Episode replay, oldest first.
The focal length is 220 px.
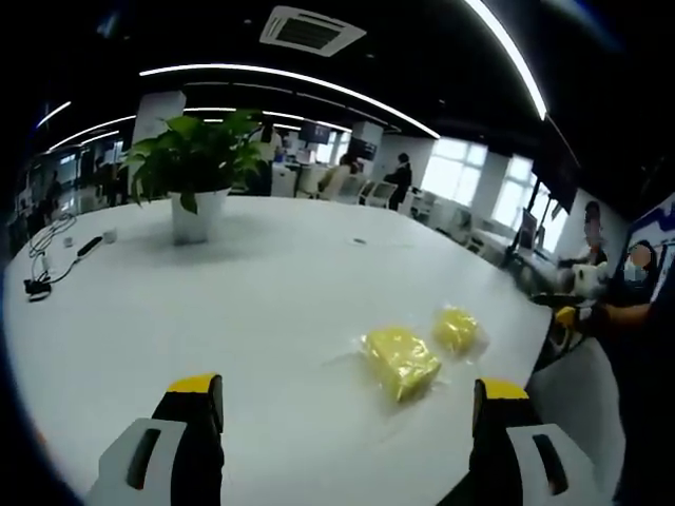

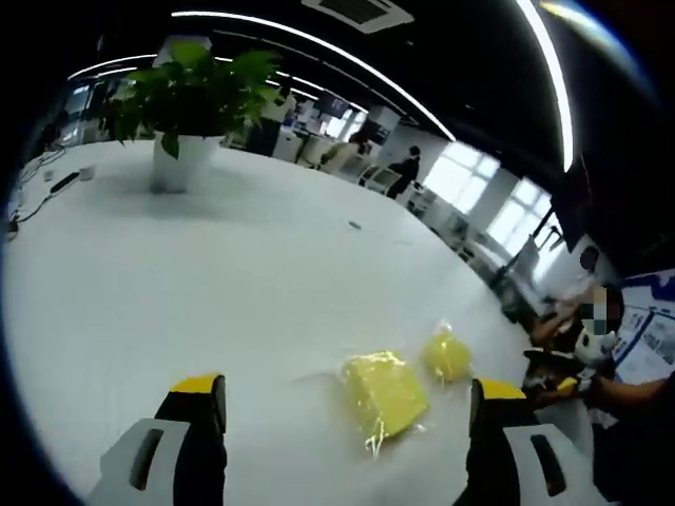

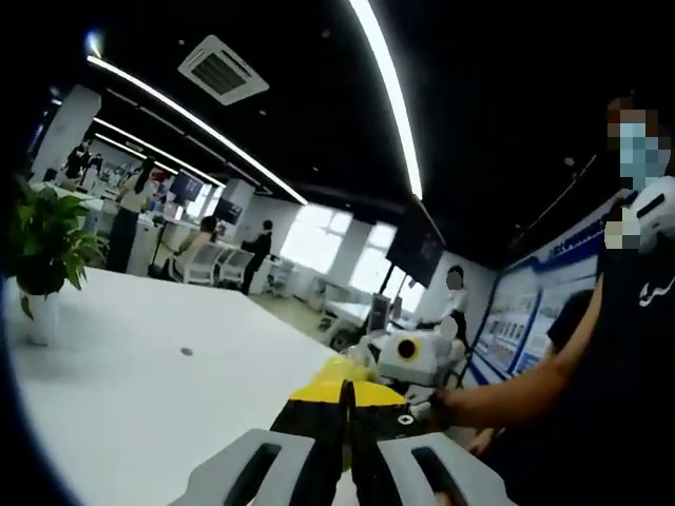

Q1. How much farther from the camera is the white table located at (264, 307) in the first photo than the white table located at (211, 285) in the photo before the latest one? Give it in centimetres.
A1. 9.6

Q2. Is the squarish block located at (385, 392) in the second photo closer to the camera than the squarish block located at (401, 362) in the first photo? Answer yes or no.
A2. yes

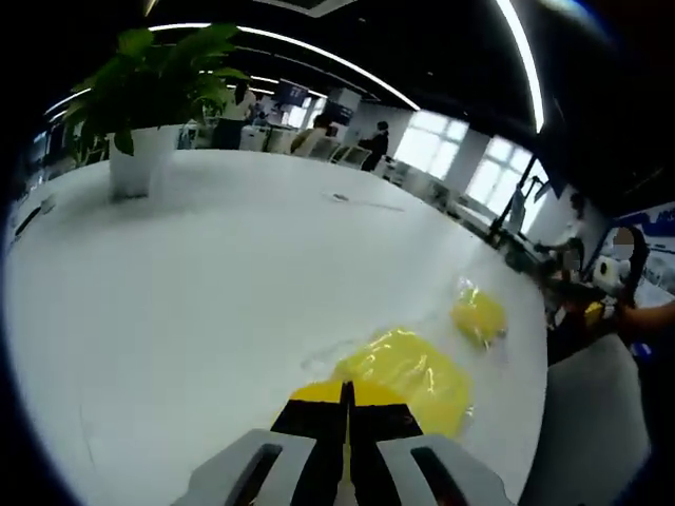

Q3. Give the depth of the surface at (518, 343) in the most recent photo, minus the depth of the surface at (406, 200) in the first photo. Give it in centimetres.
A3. -358.6

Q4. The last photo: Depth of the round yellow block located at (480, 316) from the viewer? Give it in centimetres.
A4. 24.3

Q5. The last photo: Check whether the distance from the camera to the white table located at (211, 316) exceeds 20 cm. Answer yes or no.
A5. no

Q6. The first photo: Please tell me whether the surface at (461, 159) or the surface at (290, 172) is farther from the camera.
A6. surface at (461, 159)

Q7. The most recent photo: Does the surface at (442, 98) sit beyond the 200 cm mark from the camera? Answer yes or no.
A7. yes

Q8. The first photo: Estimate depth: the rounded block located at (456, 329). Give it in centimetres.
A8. 33.4

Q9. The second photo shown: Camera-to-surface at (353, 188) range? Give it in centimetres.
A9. 102.5

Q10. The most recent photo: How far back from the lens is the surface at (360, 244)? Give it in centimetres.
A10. 35.6

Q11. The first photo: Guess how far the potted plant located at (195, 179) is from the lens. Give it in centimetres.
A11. 35.9

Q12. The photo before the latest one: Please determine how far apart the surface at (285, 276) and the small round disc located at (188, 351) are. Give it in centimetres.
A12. 411.5

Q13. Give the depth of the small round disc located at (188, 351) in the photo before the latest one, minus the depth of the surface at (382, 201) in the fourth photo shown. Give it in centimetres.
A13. -18.3

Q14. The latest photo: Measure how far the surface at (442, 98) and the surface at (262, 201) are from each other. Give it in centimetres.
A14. 474.6

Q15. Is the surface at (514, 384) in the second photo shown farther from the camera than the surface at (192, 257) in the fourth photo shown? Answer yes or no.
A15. yes

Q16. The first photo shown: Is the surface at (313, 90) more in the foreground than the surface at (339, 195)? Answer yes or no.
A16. no

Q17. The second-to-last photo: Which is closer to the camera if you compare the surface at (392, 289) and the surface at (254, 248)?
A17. surface at (254, 248)

